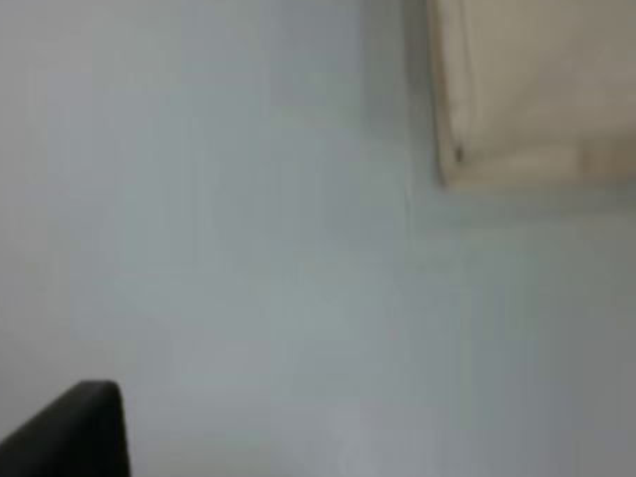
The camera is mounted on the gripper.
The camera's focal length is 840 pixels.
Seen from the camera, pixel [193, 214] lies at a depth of 37.5 cm.
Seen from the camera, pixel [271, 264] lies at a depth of 37.1 cm.
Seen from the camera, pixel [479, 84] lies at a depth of 32.7 cm.
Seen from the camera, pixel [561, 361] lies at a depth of 36.4 cm.
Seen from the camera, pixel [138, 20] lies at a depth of 38.1 cm.
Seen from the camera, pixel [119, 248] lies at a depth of 37.6 cm.
